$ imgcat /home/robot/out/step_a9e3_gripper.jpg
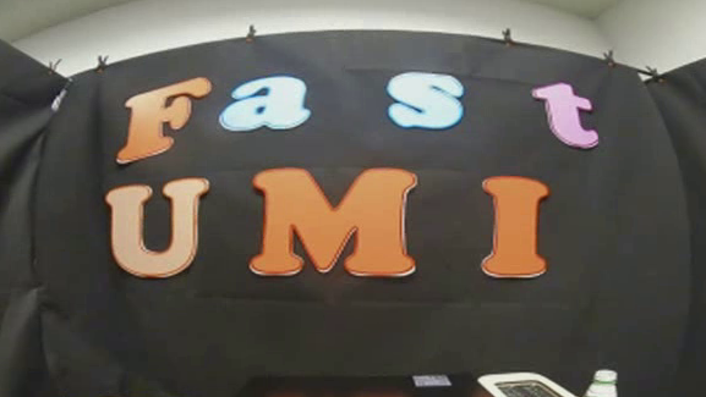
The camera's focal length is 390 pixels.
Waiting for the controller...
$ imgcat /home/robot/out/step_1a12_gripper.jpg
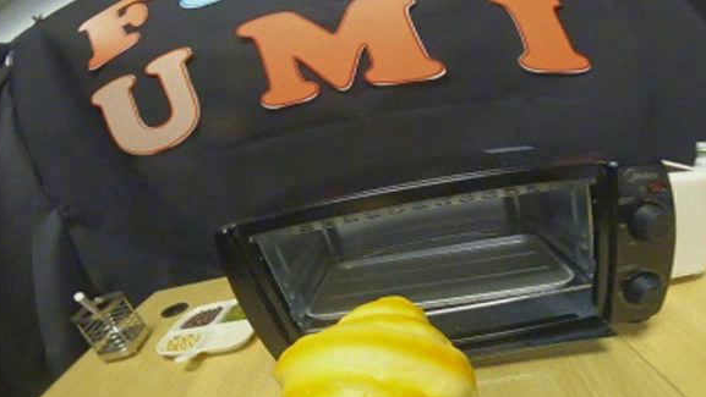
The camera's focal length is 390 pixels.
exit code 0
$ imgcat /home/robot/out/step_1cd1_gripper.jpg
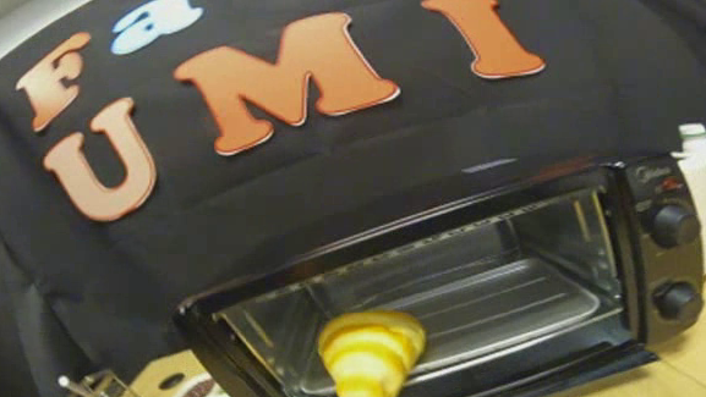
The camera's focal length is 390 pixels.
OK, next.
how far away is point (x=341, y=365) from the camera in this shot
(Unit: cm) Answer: 22.9 cm
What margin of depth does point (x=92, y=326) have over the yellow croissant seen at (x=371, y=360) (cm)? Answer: 53.9 cm
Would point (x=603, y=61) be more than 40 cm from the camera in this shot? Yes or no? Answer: yes
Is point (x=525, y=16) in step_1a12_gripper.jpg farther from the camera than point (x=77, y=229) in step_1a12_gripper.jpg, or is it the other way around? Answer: point (x=77, y=229) in step_1a12_gripper.jpg
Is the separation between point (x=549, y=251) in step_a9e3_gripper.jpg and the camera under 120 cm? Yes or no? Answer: yes
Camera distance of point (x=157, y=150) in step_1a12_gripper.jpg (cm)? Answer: 82.4 cm
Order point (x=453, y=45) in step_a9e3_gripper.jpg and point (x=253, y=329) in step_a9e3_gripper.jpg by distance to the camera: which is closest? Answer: point (x=253, y=329) in step_a9e3_gripper.jpg
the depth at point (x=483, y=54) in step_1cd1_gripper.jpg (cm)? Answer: 69.9 cm
